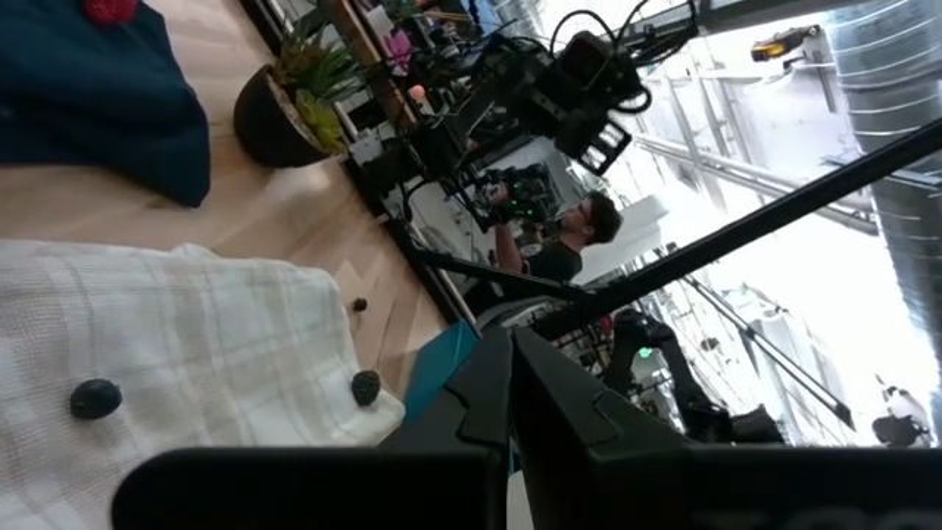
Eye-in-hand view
> Up or down relative to the camera picture to get the arm pointing at the small potted plant?
Up.
> left/right distance from the fingertips to the small potted plant
0.188 m left.
> Give me the range from the camera to the small potted plant.
0.446 m.
